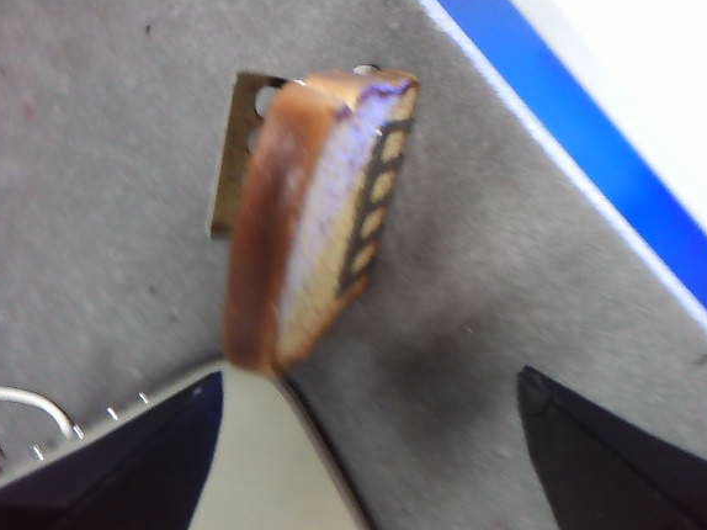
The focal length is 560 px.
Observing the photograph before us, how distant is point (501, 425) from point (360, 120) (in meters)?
0.182

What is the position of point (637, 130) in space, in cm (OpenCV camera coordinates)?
(12.1, -5.7, 23.7)

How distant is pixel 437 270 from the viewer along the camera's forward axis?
11.41 inches

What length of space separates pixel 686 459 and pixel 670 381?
188mm

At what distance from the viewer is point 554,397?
11.0 centimetres

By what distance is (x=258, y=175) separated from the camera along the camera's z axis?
0.161 meters

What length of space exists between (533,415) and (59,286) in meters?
0.414

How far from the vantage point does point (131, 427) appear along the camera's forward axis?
102 millimetres

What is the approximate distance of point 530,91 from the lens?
0.254m

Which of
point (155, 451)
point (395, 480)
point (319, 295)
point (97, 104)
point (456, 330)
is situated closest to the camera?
point (155, 451)

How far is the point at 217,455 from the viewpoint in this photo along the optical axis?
27.4 cm

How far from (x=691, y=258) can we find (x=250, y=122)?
0.685ft

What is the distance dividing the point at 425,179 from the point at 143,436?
212 millimetres

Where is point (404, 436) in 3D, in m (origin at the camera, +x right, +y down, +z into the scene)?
(0.029, 0.099, 0.320)

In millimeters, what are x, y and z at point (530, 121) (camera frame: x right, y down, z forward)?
(81, -66, 256)

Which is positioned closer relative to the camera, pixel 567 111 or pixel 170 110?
pixel 567 111

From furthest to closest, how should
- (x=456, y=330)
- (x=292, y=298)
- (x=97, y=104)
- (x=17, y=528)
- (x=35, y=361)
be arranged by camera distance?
1. (x=35, y=361)
2. (x=97, y=104)
3. (x=456, y=330)
4. (x=292, y=298)
5. (x=17, y=528)

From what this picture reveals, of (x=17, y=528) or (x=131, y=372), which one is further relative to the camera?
(x=131, y=372)

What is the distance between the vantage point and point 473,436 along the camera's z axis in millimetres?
299

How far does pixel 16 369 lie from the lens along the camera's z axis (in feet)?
1.608

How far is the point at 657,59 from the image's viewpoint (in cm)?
22.8

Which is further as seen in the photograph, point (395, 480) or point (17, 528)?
point (395, 480)

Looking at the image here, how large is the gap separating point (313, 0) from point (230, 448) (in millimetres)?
232
